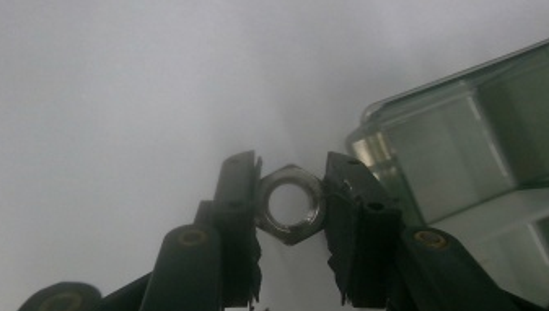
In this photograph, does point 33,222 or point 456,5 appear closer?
point 33,222

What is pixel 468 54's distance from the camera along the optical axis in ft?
0.548

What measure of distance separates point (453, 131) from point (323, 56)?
0.215 feet

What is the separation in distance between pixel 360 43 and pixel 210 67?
69 mm

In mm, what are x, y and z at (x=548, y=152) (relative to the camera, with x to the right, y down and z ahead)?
(118, -1, 159)

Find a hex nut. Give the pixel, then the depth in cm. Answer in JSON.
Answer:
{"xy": [289, 204], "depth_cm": 13.7}

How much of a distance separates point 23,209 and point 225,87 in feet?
0.329

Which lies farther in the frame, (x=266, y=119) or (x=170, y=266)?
(x=266, y=119)

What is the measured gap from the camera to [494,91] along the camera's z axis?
16.2 centimetres

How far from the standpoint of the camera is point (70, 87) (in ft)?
0.498

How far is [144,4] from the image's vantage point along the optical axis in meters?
0.160

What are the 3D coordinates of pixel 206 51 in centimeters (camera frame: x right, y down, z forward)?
(-3.1, -4.7, 15.8)

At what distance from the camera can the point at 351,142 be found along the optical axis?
0.156 m

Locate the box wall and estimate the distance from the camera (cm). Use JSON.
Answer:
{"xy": [434, 157], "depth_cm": 15.6}

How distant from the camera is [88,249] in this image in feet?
0.465

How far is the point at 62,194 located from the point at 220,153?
6.9 centimetres

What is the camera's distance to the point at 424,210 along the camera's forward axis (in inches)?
6.01

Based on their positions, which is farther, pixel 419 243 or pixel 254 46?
pixel 254 46

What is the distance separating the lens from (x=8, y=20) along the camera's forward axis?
0.507 feet
